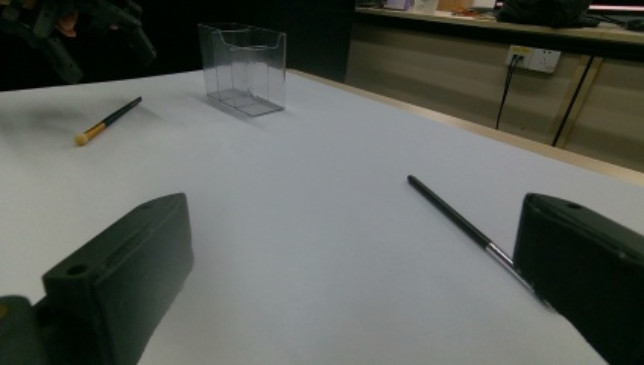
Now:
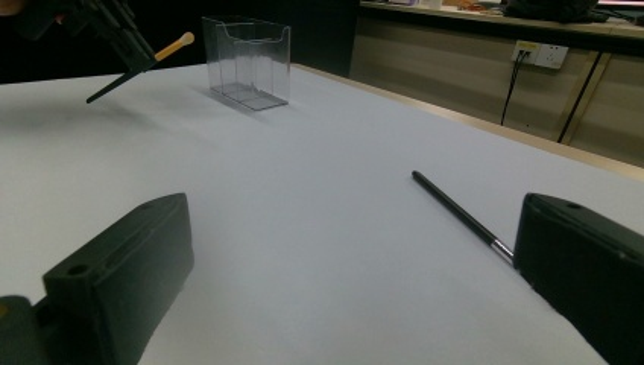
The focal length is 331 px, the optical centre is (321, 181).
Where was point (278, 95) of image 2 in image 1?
[274, 101]
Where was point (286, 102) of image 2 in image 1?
[282, 108]
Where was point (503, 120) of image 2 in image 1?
[498, 124]
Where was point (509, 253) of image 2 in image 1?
[503, 256]
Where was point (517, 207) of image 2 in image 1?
[515, 209]
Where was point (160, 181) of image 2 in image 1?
[156, 188]
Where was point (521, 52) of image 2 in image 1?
[515, 56]
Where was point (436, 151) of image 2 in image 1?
[432, 155]
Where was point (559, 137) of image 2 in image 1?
[553, 141]
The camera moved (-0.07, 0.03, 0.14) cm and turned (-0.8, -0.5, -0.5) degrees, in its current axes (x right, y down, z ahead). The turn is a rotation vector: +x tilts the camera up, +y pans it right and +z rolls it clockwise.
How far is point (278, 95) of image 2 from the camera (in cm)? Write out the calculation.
In image 1: (274, 101)
Lens distortion: small
Corrected for the turn = (274, 101) rotated by (0.8, 0.5, 0.5) degrees = (278, 96)
Parallax in y = 96 − 95 = 1 px, too small to triangulate
Depth by eye ≈ 44.5 cm
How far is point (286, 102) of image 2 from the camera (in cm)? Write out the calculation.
In image 1: (282, 108)
Lens distortion: small
Corrected for the turn = (282, 108) rotated by (0.8, 0.5, 0.5) degrees = (285, 103)
Parallax in x = 285 − 286 = -1 px, too small to triangulate
Depth by eye ≈ 45.6 cm
